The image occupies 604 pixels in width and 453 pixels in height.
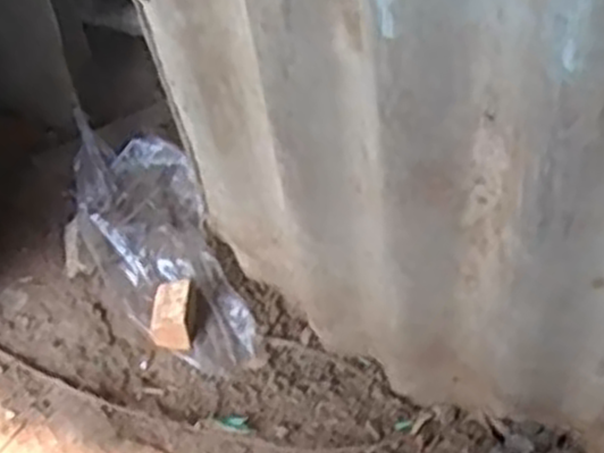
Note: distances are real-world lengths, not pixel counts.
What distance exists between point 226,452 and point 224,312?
0.364 feet

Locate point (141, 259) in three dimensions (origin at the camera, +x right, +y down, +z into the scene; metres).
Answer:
(-0.131, 0.027, 0.732)

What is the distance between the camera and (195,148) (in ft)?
2.15

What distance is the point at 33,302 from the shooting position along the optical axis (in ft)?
2.35

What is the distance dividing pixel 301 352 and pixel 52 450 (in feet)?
0.65

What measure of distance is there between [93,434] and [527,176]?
1.279 feet

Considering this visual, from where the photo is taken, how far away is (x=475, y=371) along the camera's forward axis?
61.3 centimetres

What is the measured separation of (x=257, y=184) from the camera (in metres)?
0.61

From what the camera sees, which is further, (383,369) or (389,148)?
(383,369)

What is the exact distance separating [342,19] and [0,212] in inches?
18.12

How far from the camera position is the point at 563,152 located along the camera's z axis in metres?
0.38

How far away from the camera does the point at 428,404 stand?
2.179 ft

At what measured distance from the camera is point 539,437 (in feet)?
2.07

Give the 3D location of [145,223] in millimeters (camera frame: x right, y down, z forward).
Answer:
(-129, -3, 744)

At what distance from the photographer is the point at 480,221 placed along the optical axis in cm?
47.9

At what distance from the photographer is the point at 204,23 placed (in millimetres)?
494

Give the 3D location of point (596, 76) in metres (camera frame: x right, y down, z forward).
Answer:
(0.112, -0.057, 0.345)

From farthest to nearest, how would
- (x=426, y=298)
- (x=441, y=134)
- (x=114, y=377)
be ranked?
(x=114, y=377) > (x=426, y=298) > (x=441, y=134)

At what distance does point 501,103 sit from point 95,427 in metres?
0.40

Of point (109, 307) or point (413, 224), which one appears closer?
point (413, 224)

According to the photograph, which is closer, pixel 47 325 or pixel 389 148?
pixel 389 148

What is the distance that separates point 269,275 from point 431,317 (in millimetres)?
181

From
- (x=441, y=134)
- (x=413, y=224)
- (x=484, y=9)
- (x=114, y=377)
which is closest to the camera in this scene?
(x=484, y=9)
